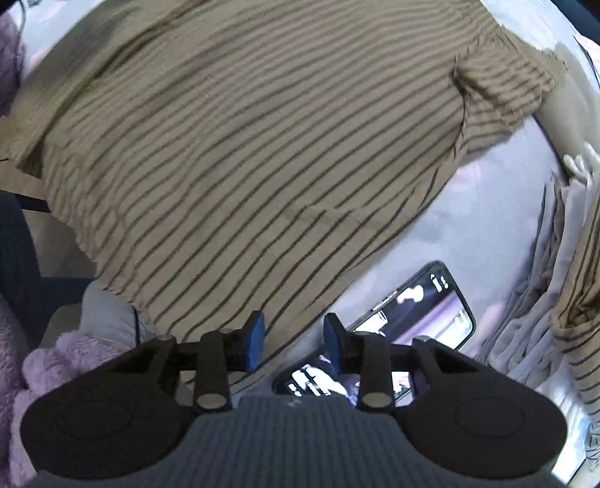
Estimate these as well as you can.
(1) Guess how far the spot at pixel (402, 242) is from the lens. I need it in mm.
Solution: around 197 mm
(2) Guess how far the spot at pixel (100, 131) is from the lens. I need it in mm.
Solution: around 171 mm
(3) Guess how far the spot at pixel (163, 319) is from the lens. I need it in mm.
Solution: around 172 mm
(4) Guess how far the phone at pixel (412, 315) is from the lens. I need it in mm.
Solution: around 191 mm
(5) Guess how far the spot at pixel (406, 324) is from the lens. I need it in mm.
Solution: around 190 mm
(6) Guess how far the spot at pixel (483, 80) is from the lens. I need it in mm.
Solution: around 206 mm
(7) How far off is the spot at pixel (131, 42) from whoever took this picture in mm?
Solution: around 180 mm
